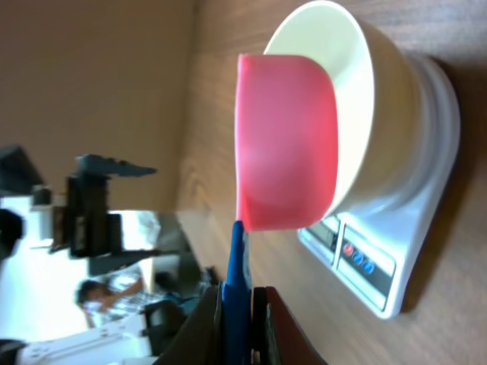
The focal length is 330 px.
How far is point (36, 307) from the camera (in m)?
2.706
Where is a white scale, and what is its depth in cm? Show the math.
Position in the image: (365, 242)
Opposite edges: (343, 281), (455, 96)
Apparent size = √((455 − 343)² + (281 − 96)²) = 216 px
Physical size ≈ 19.4 cm
Depth = focal length × physical size ÷ apparent size = 330 × 19.4 ÷ 216 = 29.6 cm
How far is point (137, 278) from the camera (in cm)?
243.7
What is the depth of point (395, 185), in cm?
23.6
